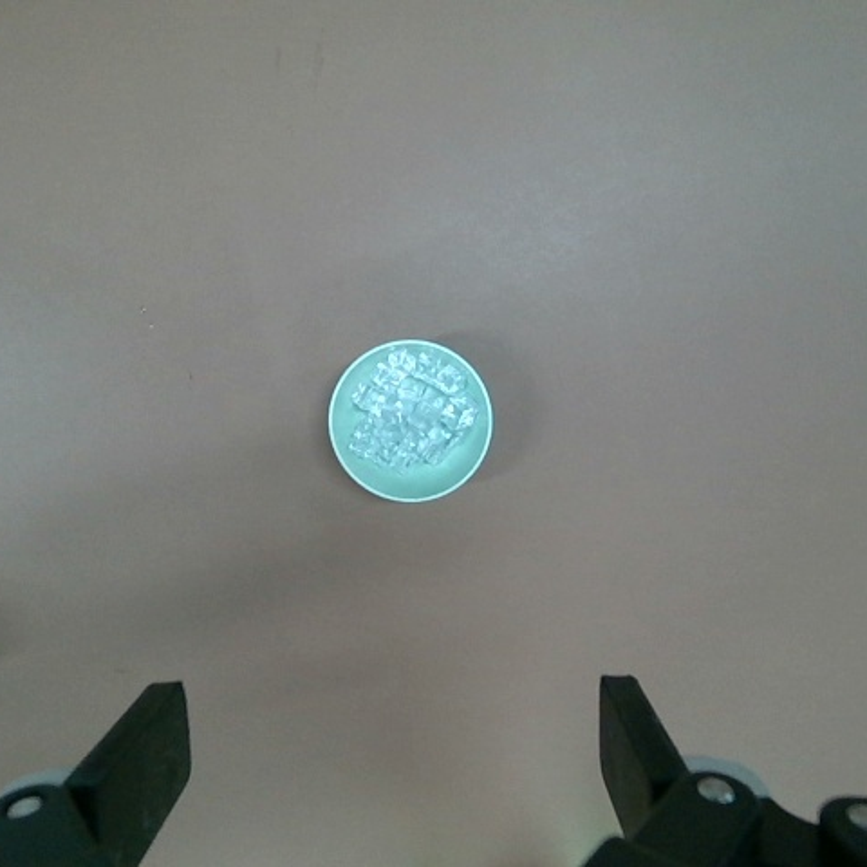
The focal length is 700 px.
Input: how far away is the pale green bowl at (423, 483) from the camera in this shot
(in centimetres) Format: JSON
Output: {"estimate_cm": 60.0}
